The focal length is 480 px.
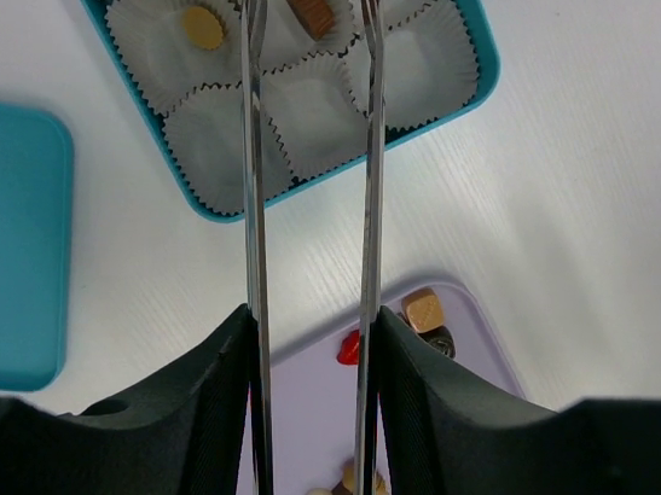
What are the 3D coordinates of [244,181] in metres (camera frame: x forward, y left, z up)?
(0.295, 0.053, 0.041)

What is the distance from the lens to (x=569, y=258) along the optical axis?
34.1 centimetres

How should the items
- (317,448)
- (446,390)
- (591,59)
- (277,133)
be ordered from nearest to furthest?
1. (446,390)
2. (277,133)
3. (591,59)
4. (317,448)

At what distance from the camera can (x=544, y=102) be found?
31.6cm

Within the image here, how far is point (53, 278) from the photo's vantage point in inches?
12.05

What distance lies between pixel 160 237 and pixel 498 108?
23.8 centimetres

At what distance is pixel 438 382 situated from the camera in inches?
3.45

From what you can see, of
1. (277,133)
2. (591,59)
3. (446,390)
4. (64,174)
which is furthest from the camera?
(591,59)

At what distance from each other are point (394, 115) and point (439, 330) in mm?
149

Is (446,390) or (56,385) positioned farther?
(56,385)

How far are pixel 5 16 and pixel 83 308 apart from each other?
182 mm

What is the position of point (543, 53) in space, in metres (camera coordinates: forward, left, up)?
(0.310, -0.138, 0.126)

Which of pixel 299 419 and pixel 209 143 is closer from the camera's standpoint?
pixel 209 143

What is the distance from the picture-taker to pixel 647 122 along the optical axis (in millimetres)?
326

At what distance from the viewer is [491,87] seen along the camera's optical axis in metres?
0.253

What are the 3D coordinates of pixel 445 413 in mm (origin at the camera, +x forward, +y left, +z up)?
(71, -17, -25)

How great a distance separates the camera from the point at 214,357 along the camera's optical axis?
0.099m

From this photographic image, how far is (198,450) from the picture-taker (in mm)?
70

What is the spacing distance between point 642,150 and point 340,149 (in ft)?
0.696

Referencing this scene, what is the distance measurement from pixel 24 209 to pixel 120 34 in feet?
0.416

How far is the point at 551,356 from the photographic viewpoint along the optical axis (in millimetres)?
356

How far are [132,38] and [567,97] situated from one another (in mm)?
275

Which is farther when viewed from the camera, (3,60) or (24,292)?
(24,292)
